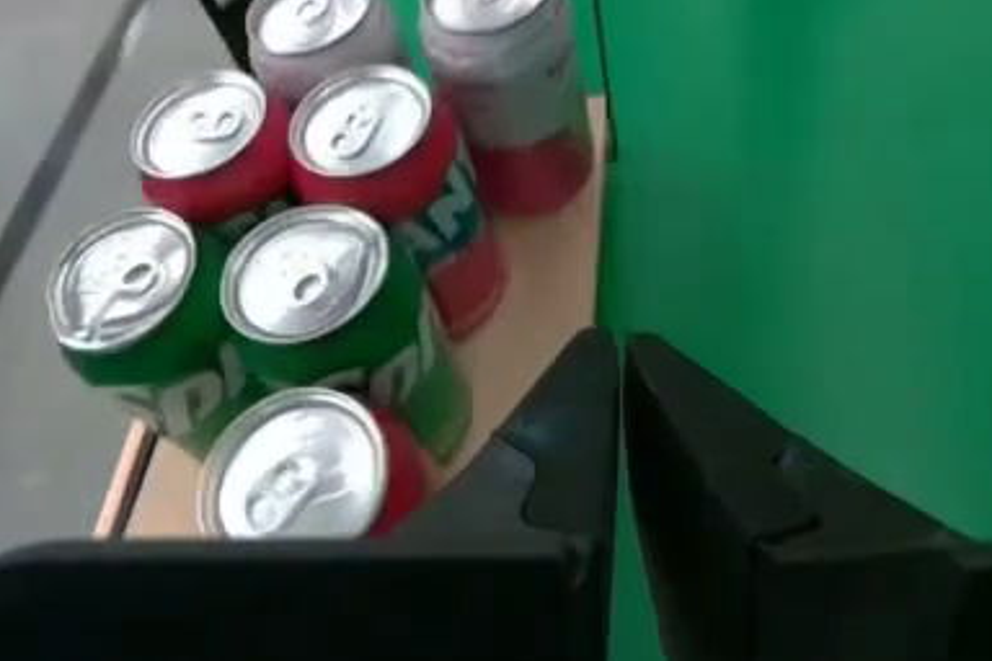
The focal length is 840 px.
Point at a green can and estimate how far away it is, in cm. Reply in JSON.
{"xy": [324, 300], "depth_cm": 25.7}
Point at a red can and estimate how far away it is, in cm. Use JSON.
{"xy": [375, 148], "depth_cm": 29.3}
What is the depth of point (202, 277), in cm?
27.8
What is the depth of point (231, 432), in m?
0.237
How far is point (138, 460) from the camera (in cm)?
41.0
